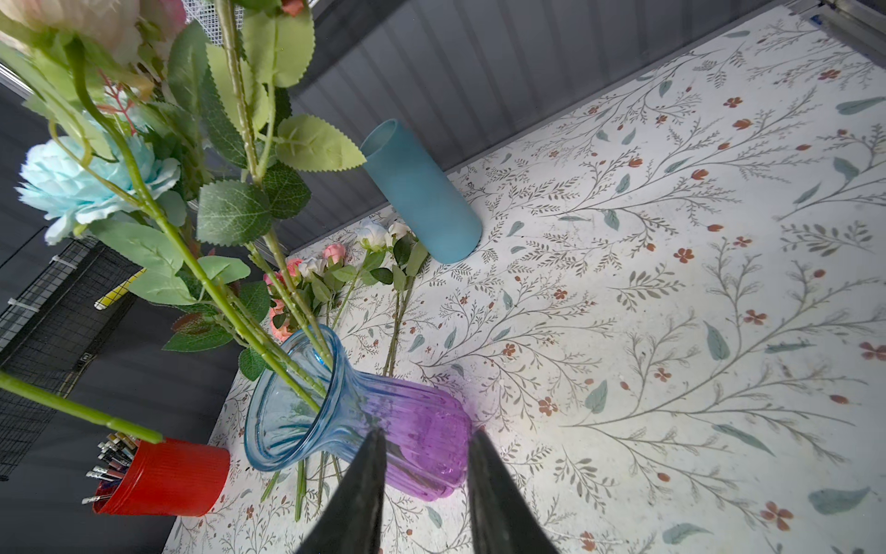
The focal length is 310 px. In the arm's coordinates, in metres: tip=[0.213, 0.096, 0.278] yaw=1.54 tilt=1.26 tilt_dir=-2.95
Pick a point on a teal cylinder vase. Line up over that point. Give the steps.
Teal cylinder vase: pixel (422, 195)
Where the gripper would land: (601, 520)
Gap right in the image ≈ -0.085 m
Gap up in the image ≈ 0.328 m
Image right, in the arm's axes = (cos(yaw), sin(yaw)) = (cos(1.54), sin(1.54)) = (0.031, 1.000)
Image up, in the arm's axes = (-sin(yaw), cos(yaw)) = (-1.000, 0.031)
Move = gap right * image right + gap up * image up = -0.085 * (0.031, 1.000) + 0.328 * (-1.000, 0.031) = (-0.331, -0.075) m
Goal = tip + move = (0.213, 0.096) + (-0.331, -0.075) = (-0.118, 0.021) m
Distance to move = sqrt((-0.331)^2 + (-0.075)^2) = 0.339 m
Already lined up (within 0.02 m)? 0.339 >= 0.02, so no
